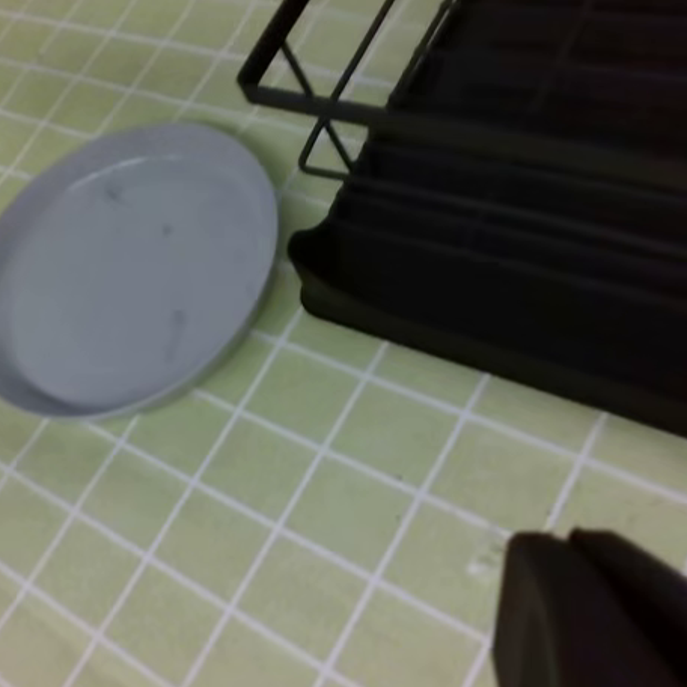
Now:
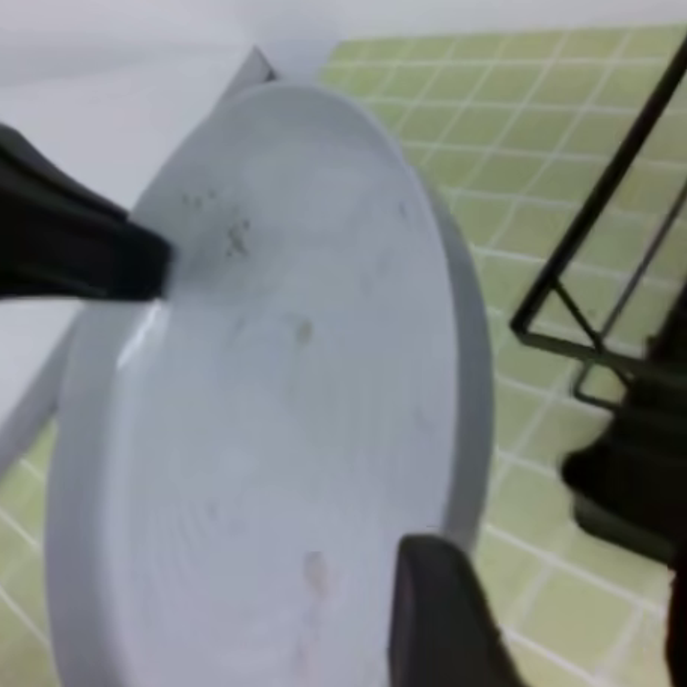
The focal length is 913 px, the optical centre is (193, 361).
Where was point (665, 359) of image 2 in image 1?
[387, 146]
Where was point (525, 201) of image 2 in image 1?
[261, 2]
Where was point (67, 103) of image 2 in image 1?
out of view
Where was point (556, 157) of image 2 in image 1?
out of view
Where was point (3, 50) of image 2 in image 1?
out of view
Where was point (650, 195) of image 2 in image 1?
out of view
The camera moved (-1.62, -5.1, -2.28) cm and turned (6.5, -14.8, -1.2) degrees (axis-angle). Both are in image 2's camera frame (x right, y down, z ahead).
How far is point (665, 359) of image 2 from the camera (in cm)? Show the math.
In image 1: (387, 146)
Lens distortion: small
With the camera's turn undone = (387, 146) rotated by (-6.5, 14.8, 1.2) degrees = (651, 245)
Shift in y = 245 - 359 = -114 px
Pixels from centre = 245 - 361 = -116 px
Depth = (focal length · move down - pixels from centre · move ahead) / shift = (913 · (-5.1) - (-116) · (-2.28)) / (-114) = (-4656.3 - 264.48) / (-114) = -4920.78 / (-114) = 43.2 cm
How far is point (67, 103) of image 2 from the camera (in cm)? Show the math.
In image 1: out of view, so can't triangulate
Depth by eye ≈ 103.4 cm
